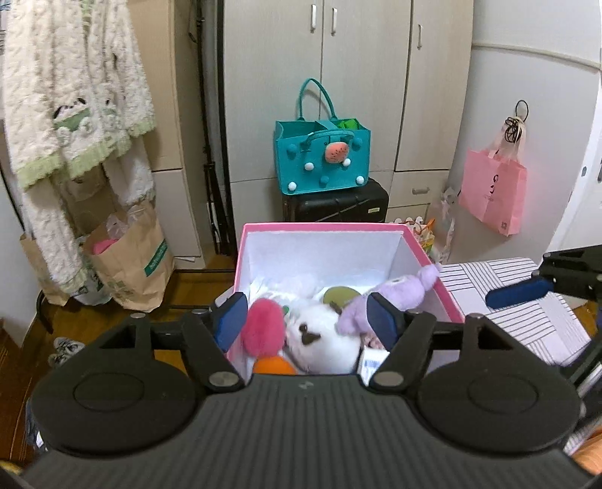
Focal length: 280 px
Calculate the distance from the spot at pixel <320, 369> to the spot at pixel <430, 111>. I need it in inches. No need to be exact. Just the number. 44
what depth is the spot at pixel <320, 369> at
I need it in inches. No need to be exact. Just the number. 10
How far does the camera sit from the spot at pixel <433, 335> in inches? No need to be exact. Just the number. 3
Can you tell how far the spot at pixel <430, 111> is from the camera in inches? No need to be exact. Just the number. 40
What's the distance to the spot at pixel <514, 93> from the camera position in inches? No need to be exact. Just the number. 30
